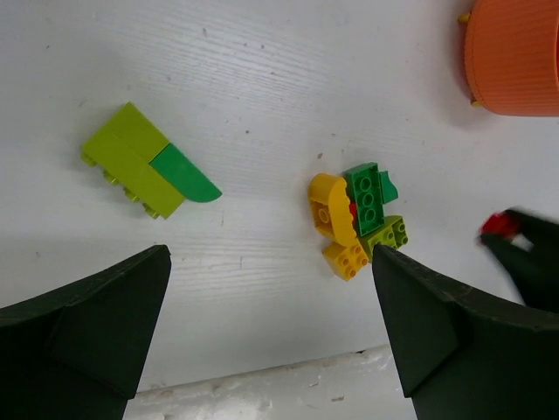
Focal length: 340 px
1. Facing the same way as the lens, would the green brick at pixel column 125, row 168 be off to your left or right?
left
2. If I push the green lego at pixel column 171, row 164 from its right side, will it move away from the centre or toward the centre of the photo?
away from the centre
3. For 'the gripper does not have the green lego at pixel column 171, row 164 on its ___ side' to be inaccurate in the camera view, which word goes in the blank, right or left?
left
